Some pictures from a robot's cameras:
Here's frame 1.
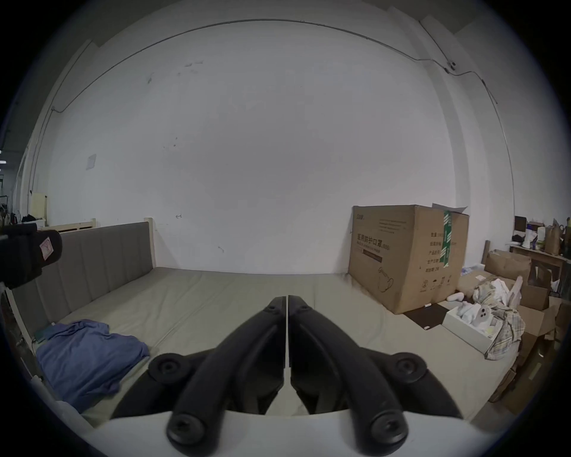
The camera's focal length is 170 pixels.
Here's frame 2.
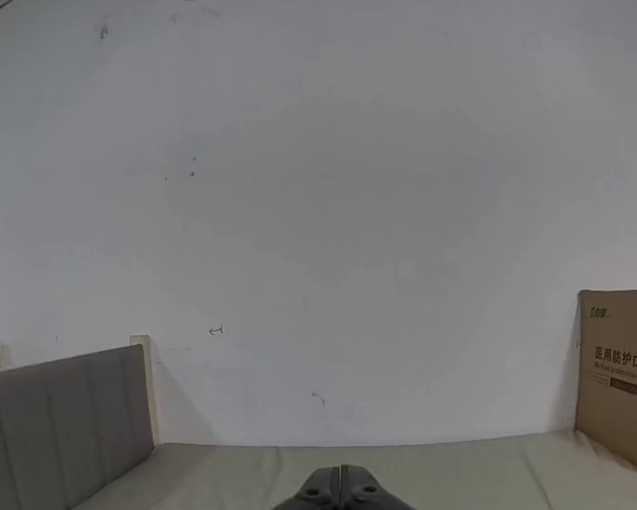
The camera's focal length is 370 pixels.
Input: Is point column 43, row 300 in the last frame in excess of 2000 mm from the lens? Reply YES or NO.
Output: NO.
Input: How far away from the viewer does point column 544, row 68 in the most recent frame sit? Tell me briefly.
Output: Roughly 1196 mm from the viewpoint.
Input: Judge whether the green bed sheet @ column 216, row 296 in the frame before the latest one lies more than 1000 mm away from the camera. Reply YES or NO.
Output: NO.
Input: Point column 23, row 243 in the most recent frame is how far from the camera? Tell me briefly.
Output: Its depth is about 1262 mm.
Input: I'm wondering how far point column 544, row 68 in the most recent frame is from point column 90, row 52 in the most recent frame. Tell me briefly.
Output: Looks like 1978 mm.
